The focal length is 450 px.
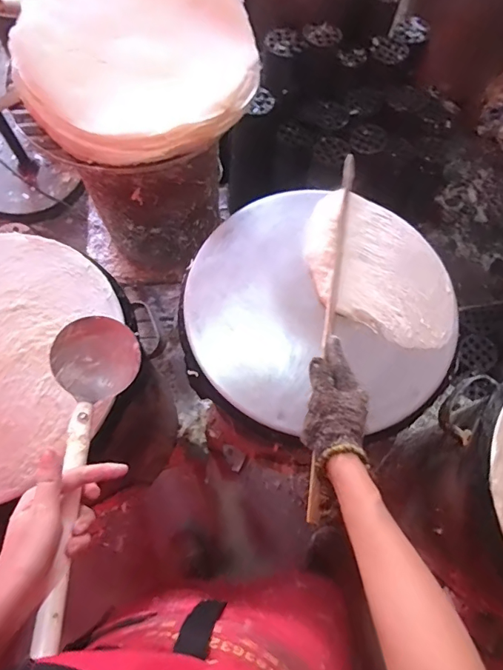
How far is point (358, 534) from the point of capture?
413mm

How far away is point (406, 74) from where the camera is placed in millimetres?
1280

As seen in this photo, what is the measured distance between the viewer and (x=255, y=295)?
62.9 cm

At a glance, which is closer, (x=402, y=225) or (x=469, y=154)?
(x=402, y=225)

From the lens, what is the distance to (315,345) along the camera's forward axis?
0.596 meters

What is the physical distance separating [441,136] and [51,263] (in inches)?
44.90

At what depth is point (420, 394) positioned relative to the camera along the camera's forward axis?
22.93 inches

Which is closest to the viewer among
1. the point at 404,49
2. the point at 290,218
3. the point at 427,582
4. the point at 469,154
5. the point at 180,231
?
the point at 427,582

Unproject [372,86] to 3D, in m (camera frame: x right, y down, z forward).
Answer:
(0.334, -0.688, 1.238)

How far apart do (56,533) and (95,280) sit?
1.207 ft

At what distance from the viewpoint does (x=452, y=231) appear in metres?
1.571

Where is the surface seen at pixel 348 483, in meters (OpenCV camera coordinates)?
(0.095, 0.145, 0.435)

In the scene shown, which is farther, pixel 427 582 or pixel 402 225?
pixel 402 225

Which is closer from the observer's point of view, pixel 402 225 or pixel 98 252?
pixel 402 225

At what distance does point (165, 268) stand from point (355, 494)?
2.440ft

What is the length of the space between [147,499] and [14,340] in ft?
2.994

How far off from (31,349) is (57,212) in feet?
3.803

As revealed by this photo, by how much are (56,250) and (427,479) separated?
689 mm

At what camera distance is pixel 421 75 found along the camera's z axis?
53.85 inches

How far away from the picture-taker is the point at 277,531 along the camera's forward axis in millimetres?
1272

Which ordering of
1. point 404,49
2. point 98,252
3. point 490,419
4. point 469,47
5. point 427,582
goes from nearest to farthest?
point 427,582 → point 490,419 → point 98,252 → point 404,49 → point 469,47

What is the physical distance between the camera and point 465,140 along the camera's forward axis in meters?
1.553

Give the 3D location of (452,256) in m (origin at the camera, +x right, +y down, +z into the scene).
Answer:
(0.704, -0.275, 1.567)
